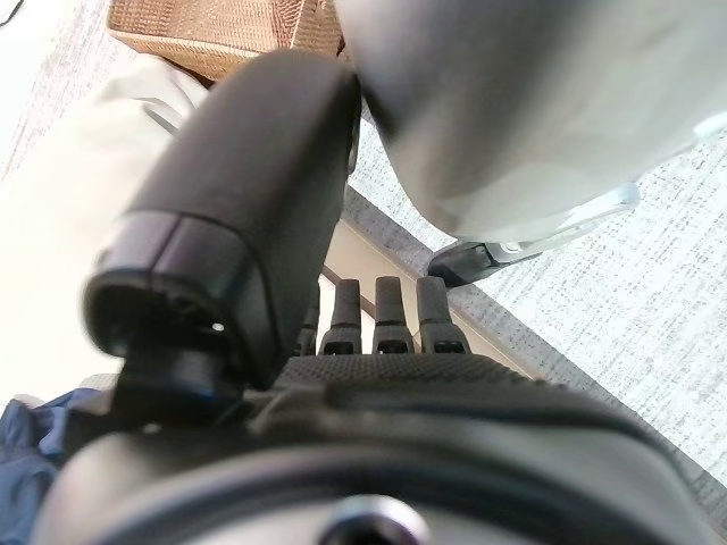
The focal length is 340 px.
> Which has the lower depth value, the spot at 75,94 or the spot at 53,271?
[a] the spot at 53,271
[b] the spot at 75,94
[a] the spot at 53,271
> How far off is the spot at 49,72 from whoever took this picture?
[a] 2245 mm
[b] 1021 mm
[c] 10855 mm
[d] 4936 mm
[b] 1021 mm
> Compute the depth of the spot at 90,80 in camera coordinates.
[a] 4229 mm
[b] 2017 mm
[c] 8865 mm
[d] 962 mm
[d] 962 mm
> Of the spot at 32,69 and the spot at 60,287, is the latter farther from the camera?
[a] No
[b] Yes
[a] No
